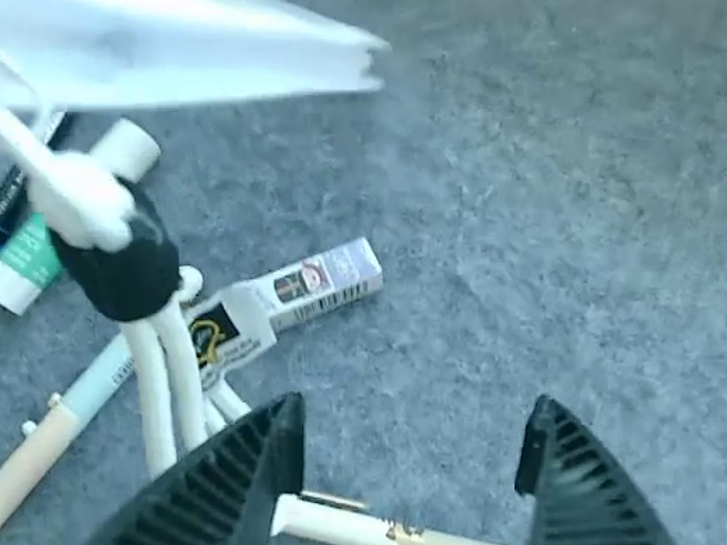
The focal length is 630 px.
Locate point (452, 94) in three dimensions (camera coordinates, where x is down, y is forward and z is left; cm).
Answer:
(-7.6, 27.1, -3.8)

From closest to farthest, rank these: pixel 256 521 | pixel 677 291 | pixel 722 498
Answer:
pixel 256 521 < pixel 722 498 < pixel 677 291

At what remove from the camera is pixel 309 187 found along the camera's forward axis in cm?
25.2

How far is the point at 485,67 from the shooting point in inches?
10.93

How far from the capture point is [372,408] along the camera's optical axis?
0.713 ft

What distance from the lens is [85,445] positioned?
8.41 inches

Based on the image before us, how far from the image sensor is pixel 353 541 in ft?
0.64

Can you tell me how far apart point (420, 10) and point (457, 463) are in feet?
0.65

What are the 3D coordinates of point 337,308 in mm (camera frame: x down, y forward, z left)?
(13, 232, 10)

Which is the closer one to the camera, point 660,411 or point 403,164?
point 660,411

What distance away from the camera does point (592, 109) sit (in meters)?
0.27

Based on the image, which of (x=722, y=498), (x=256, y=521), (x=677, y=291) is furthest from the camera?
(x=677, y=291)

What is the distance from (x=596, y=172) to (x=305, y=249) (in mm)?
120

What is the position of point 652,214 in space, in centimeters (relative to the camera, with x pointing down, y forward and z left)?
(-2.2, 24.9, -11.2)

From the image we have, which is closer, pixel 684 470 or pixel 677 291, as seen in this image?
pixel 684 470

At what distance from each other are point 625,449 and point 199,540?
6.68 inches

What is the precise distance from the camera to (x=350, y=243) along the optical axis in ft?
0.75

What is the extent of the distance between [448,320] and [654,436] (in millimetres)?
79

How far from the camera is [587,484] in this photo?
0.330ft

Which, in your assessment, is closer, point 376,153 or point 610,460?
point 610,460

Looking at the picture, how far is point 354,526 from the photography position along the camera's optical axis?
7.65 inches

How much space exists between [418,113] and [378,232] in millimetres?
59

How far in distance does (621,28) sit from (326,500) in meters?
0.24
